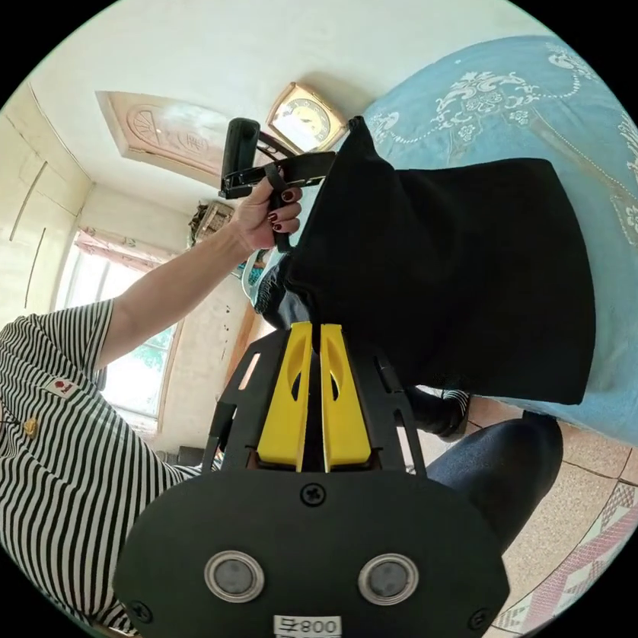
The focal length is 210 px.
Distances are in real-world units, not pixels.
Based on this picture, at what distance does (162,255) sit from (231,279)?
1027 mm

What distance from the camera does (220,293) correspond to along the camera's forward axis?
2.818m

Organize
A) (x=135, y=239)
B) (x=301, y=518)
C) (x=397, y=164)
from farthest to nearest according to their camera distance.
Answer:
(x=135, y=239), (x=397, y=164), (x=301, y=518)

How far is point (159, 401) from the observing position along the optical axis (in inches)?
102.86

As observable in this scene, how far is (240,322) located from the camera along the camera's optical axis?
3.007 m

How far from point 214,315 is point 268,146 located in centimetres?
233.5

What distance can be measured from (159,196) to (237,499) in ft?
10.692

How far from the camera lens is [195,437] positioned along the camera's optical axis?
9.289 ft

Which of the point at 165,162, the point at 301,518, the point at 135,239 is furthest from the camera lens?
the point at 135,239

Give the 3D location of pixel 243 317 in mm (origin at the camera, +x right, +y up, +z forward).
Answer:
(-1109, 35, 3017)

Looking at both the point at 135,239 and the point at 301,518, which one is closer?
the point at 301,518

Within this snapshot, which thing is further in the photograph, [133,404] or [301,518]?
[133,404]

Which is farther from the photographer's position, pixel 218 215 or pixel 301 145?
pixel 218 215

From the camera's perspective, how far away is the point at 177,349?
262.7 centimetres

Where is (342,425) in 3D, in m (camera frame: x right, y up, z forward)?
(0.008, -0.036, 0.067)

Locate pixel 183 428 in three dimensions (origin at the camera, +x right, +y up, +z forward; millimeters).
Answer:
(-2182, -1725, 2734)

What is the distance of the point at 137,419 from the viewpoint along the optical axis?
2.425m

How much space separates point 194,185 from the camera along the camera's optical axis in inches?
68.77

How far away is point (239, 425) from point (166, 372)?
3447mm

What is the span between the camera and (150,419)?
8.541ft

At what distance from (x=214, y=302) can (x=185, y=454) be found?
2.556 metres

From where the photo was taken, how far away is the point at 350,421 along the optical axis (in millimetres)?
68

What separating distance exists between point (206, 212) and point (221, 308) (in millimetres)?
1355
